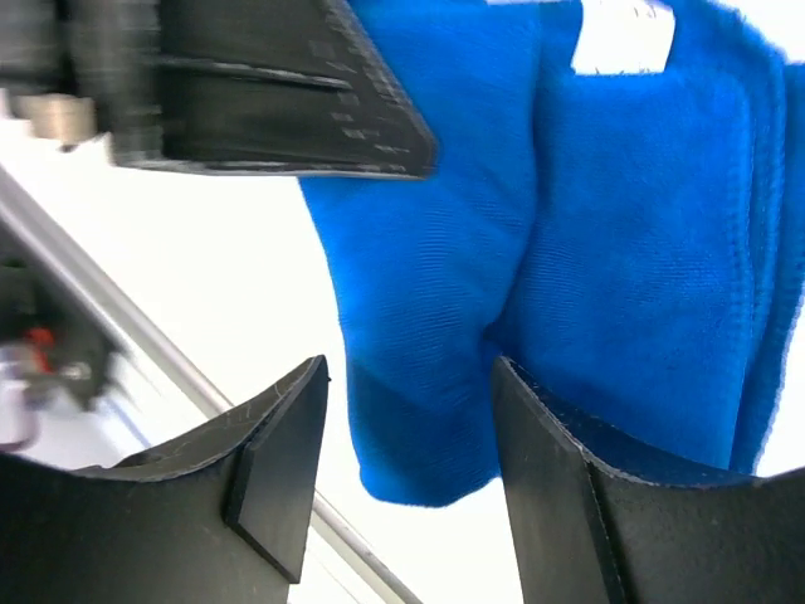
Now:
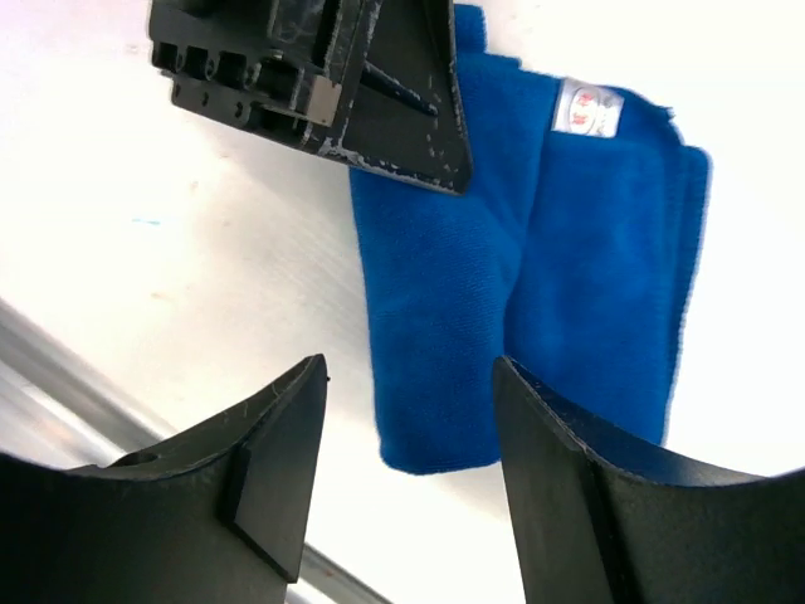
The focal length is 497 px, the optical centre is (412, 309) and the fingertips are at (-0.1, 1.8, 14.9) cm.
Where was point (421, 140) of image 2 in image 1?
[329, 122]
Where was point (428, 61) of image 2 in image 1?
[306, 24]
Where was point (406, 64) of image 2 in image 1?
[262, 37]
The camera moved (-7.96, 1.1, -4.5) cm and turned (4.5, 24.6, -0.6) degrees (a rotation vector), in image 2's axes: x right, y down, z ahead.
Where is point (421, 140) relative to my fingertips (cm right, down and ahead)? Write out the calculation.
Match in image 1: (329, 122)
Lens distortion: small
With the camera's turn undone = (329, 122) rotated by (-4.5, -24.6, 0.6) degrees = (85, 134)
Parallax in x = 85 - 421 = -336 px
Pixels from centre = 85 - 412 = -327 px
Depth = (focal length * move right - pixels from centre * move ahead) / parallax = (497 * (-7.96) - (-327) * (-4.5)) / (-336) = (-3956.12 - 1471.5) / (-336) = -5427.62 / (-336) = 16.2 cm
Right of the camera = (x - centre x) * depth / focal length = (421 - 412) * 16.2 / 497 = 0.3 cm
Down from the camera = (y - centre y) * depth / focal length = (140 - 309) * 16.2 / 497 = -5.5 cm
Offset = (right, down, depth) - fingertips = (0.3, -5.5, 16.2) - (-0.1, 1.8, 14.9) = (0.4, -7.3, 1.3) cm
Would closing now pinch that exact spot? no
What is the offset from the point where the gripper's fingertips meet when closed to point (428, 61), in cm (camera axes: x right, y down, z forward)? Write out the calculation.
Match in image 1: (306, 24)
Lens distortion: small
With the camera's turn undone = (306, 24) rotated by (-4.5, -24.6, 0.6) degrees = (58, 19)
Parallax in x = 58 - 428 = -370 px
Pixels from centre = 58 - 412 = -354 px
Depth = (focal length * move right - pixels from centre * move ahead) / parallax = (497 * (-7.96) - (-354) * (-4.5)) / (-370) = (-3956.12 - 1593) / (-370) = -5549.12 / (-370) = 15.0 cm
Right of the camera = (x - centre x) * depth / focal length = (428 - 412) * 15.0 / 497 = 0.5 cm
Down from the camera = (y - centre y) * depth / focal length = (61 - 309) * 15.0 / 497 = -7.5 cm
Offset = (right, down, depth) - fingertips = (0.5, -7.5, 15.0) - (-0.1, 1.8, 14.9) = (0.6, -9.3, 0.1) cm
Would closing now pinch that exact spot? no
